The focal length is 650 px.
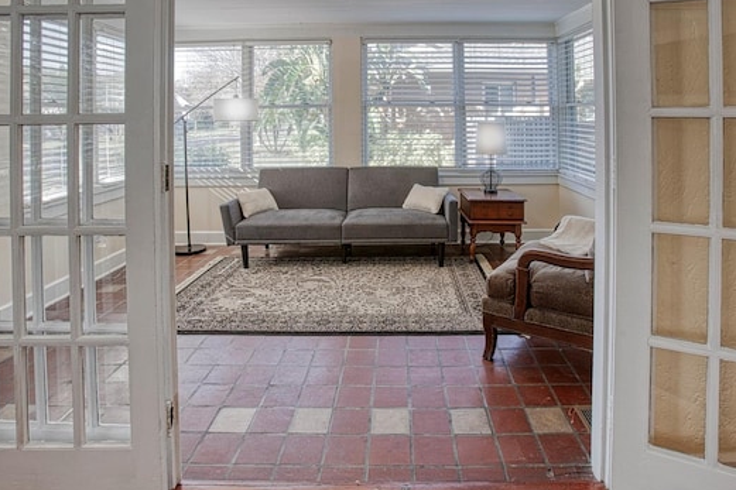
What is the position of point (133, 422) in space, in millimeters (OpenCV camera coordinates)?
(-728, 552, 2039)

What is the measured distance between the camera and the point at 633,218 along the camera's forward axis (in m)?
1.96

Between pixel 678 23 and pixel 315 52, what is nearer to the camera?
pixel 678 23

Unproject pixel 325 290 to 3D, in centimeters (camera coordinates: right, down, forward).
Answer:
(-33, 35, 504)

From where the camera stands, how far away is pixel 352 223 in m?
5.83

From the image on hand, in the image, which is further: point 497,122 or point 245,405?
point 497,122

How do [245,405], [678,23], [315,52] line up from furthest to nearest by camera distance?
[315,52]
[245,405]
[678,23]

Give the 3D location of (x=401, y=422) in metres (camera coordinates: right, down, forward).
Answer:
(0.14, 0.74, 2.73)

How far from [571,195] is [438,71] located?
6.18ft

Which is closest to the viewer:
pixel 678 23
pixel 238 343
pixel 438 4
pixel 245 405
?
pixel 678 23

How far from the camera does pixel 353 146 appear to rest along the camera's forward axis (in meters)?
6.91

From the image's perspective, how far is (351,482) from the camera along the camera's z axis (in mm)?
2250

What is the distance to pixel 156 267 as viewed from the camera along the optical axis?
200 cm

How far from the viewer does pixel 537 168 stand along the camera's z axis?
22.9ft

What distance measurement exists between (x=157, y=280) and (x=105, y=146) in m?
0.44

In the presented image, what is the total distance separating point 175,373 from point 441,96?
5.30 metres

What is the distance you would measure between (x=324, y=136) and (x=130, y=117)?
5.06 m

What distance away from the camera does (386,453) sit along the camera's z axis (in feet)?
8.07

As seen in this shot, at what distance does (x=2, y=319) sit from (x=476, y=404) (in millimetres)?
1898

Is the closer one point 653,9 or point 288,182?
point 653,9

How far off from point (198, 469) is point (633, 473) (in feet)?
4.81

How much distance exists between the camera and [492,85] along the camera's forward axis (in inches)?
271

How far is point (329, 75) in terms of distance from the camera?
22.4 ft
